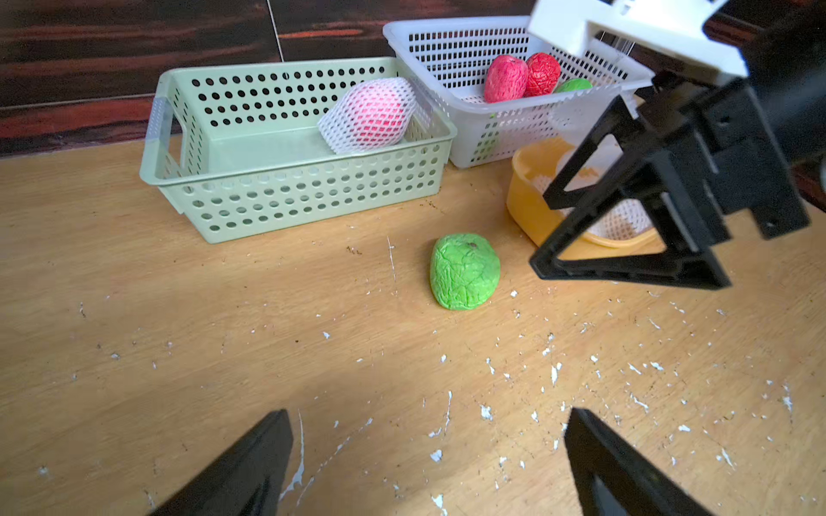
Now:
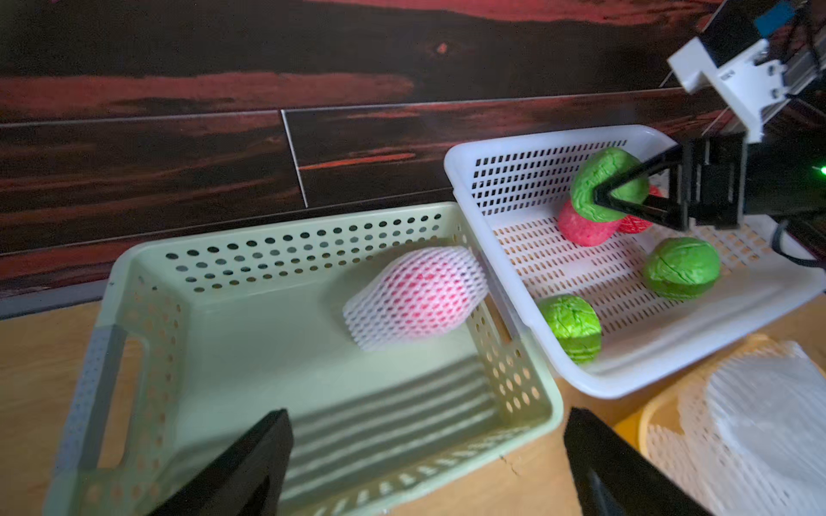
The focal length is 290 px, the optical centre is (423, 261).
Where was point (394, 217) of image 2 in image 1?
[349, 66]
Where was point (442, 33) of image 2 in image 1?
out of view
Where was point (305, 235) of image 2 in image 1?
[286, 75]
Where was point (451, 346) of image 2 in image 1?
hidden
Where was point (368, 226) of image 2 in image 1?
[330, 73]
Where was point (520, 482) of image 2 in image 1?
[447, 219]
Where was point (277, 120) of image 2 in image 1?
out of view
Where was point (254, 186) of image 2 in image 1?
[247, 51]
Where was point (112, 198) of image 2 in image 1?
[152, 52]
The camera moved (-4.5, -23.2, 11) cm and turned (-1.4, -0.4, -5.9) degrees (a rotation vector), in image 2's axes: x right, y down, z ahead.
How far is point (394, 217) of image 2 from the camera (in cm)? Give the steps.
Match in image 1: (349, 66)
Lens distortion: small, but non-square pixels can throw off triangulation
Depth by eye: about 28.7 cm
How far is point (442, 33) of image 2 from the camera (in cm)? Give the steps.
Match in image 1: out of view, so can't triangulate
Depth by eye: about 22.9 cm
